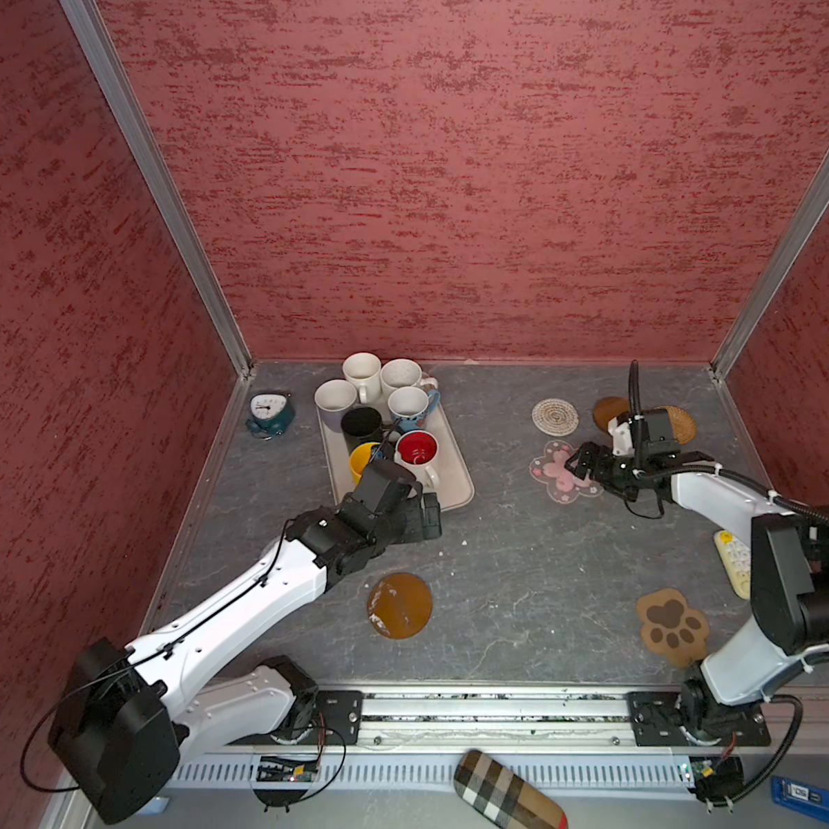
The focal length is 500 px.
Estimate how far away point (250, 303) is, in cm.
114.1
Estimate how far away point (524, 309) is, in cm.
113.8
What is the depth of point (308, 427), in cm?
112.0
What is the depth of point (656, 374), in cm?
122.8
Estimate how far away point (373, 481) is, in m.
0.61
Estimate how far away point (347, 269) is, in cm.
106.3
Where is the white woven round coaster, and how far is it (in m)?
(556, 418), 1.129 m
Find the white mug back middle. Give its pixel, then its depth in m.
(363, 369), 1.124 m
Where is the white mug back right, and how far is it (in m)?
(397, 374), 1.132 m
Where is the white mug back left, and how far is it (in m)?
(334, 396), 1.078 m
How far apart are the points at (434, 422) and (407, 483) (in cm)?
49.7
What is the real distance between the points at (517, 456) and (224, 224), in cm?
75.6
